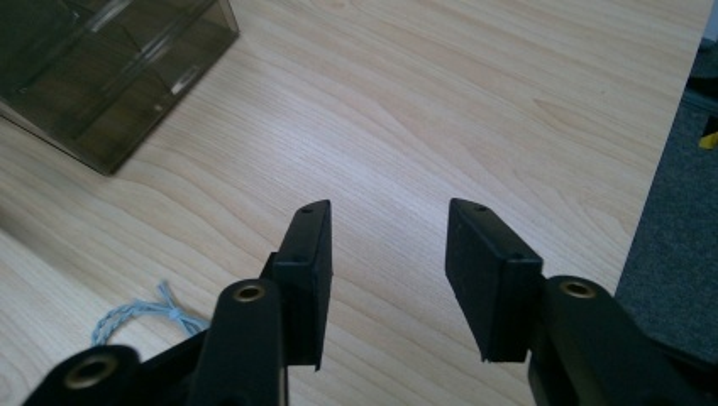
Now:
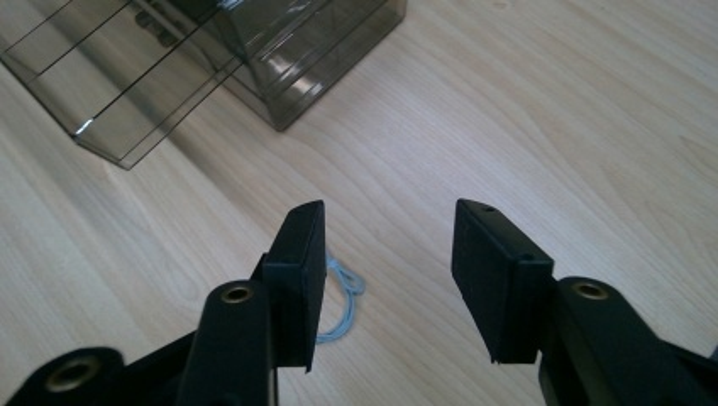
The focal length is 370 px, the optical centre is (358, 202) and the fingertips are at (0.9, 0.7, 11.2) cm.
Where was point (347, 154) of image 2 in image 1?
[189, 185]
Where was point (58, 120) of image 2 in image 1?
out of view
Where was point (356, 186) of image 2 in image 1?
[201, 219]
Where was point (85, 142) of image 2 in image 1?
out of view
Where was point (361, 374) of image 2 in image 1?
out of view
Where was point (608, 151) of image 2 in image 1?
[468, 127]
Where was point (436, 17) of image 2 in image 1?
[273, 27]
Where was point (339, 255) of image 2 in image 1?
[187, 301]
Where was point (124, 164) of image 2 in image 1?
out of view
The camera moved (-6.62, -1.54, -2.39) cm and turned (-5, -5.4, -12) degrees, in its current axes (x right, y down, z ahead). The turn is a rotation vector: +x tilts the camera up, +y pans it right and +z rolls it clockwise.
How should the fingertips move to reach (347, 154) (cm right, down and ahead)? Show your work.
In image 1: (189, 185)
Lens distortion: small
Without the rotation = (189, 185) rotated by (5, 5.4, 12) degrees = (238, 123)
Disparity in x = 238 − 347 = -109 px
Pixels from centre = 238 − 358 = -120 px
Depth = (focal length × move right − pixels from centre × move ahead) / disparity = (370 × (-6.62) − (-120) × (-2.39)) / (-109) = (-2449.4 − 286.8) / (-109) = -2736.2 / (-109) = 25.1 cm
Right of the camera = (x − centre x) × depth / focal length = (347 − 358) × 25.1 / 370 = -0.7 cm
Down from the camera = (y − centre y) × depth / focal length = (154 − 202) × 25.1 / 370 = -3.3 cm
From the fingertips = (right, down, depth) − fingertips = (-0.7, -3.3, 25.1) − (0.9, 0.7, 11.2) = (-1.6, -4.0, 13.9) cm
Between the fingers? no
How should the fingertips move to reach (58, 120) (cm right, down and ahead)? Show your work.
In image 1: out of view, so can't triangulate
Estimated depth ≈ 15.2 cm
Right of the camera ≈ -12.5 cm
Down from the camera ≈ -3.4 cm
From the fingertips = (right, down, depth) − fingertips = (-12.5, -3.4, 15.2) − (0.9, 0.7, 11.2) = (-13.4, -4.1, 4.0) cm
Between the fingers? no
